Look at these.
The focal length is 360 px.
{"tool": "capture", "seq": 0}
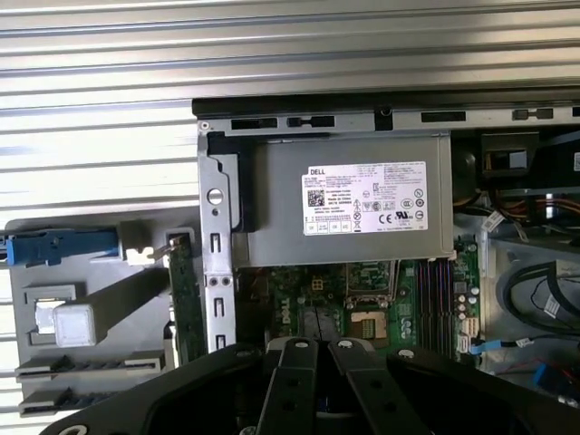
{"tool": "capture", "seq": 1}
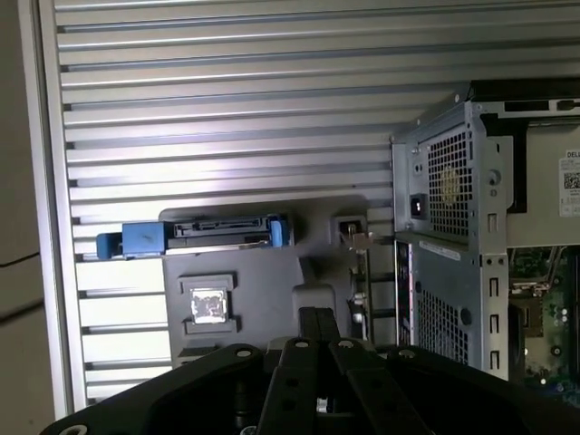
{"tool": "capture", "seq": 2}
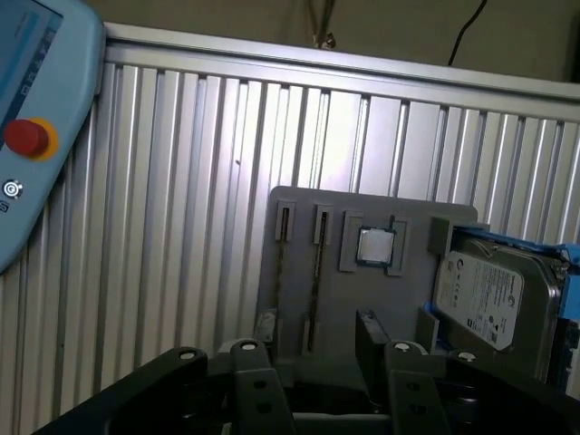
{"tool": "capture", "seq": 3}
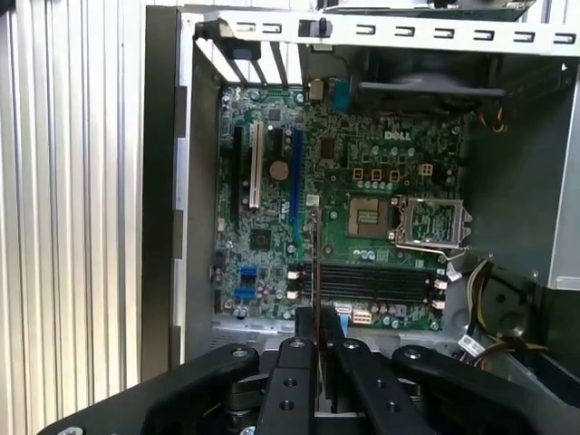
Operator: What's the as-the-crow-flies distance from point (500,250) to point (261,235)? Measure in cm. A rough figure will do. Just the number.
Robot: 22
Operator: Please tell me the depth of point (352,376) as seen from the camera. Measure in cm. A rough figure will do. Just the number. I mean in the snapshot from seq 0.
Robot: 9
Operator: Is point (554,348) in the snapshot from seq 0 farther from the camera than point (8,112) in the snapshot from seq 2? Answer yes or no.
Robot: Yes
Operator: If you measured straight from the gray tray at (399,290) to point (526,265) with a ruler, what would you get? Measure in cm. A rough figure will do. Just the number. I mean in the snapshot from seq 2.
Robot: 14
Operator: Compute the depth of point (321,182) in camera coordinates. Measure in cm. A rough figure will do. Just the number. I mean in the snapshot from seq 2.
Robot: 35
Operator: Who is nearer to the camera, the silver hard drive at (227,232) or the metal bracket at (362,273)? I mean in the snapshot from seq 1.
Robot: silver hard drive
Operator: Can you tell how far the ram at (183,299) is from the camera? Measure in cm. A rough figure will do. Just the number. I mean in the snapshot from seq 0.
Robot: 32
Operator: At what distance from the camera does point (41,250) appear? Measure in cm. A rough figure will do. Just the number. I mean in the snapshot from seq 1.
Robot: 38
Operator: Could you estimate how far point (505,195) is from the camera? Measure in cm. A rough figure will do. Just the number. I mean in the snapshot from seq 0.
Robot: 33
